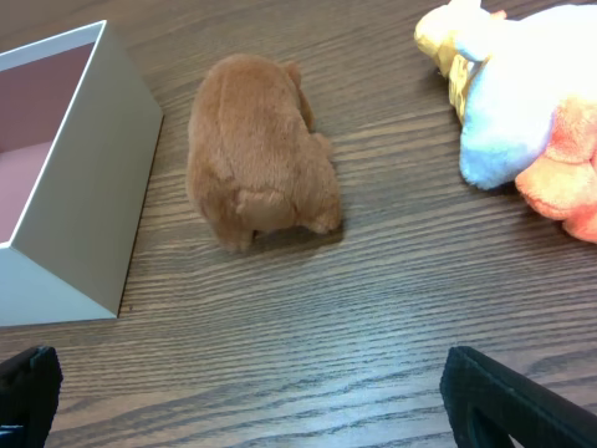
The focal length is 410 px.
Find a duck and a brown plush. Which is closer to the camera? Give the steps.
Duck: pixel (541, 106), depth ≈ 18.1 cm
Brown plush: pixel (259, 157), depth ≈ 20.4 cm
Depths: 18.1 < 20.4
Answer: duck
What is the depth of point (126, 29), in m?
0.486
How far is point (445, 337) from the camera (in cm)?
19.2
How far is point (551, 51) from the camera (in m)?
0.184
